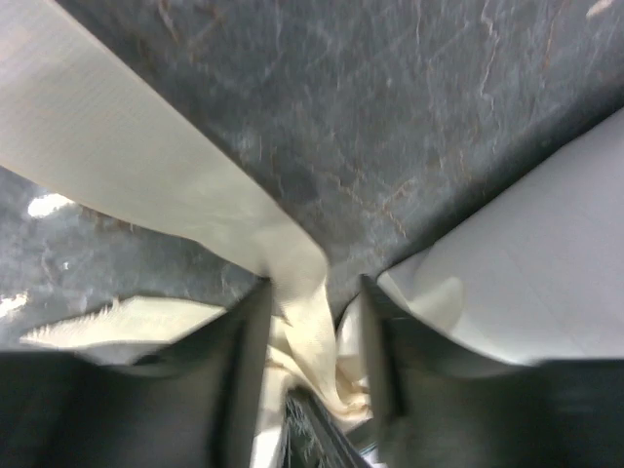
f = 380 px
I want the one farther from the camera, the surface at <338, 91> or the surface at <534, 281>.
the surface at <534, 281>

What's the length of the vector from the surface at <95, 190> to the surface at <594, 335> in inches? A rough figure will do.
6 inches

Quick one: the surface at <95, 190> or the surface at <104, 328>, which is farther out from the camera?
the surface at <104, 328>

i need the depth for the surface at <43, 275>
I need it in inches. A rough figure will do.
4 inches

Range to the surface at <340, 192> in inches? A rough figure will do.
5 inches

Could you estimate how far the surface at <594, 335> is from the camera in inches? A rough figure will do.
5 inches

